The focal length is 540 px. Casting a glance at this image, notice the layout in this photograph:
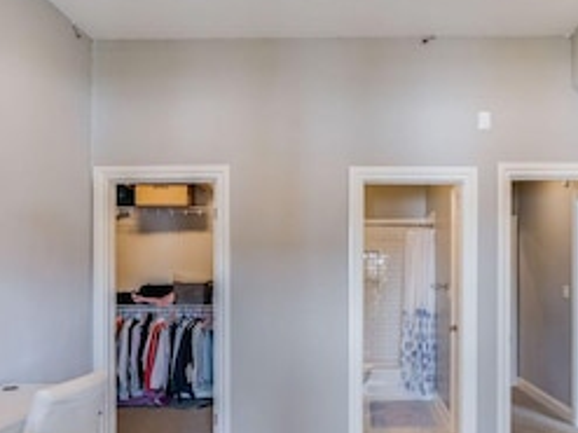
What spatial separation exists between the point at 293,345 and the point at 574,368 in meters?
2.70

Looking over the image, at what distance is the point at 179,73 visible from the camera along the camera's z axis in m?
3.79

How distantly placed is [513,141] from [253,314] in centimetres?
199

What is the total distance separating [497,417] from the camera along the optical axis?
124 inches

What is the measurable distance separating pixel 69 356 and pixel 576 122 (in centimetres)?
347

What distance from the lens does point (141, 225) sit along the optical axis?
20.6 feet

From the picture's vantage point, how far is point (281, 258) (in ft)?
11.5

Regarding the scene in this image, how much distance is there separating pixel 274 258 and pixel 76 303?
1.25 m

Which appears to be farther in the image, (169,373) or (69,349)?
(169,373)

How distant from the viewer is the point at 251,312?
3470mm

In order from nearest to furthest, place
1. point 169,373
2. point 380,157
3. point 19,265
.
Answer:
point 19,265 < point 380,157 < point 169,373

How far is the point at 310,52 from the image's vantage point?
368 cm

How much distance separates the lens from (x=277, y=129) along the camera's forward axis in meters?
3.63

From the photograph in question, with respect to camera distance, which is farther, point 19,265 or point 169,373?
point 169,373

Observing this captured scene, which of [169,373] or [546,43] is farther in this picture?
[169,373]

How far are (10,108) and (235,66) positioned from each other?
1326 millimetres

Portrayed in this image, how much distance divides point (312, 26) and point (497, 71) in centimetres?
118

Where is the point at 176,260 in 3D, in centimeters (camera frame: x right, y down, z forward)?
(-117, 55, 609)

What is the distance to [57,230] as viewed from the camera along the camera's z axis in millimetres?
3346

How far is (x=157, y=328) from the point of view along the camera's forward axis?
5.50 meters

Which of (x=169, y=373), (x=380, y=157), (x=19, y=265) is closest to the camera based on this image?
(x=19, y=265)

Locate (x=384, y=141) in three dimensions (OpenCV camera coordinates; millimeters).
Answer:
(640, -438, 3524)

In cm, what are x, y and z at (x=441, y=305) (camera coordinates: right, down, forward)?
(158, 93, 529)
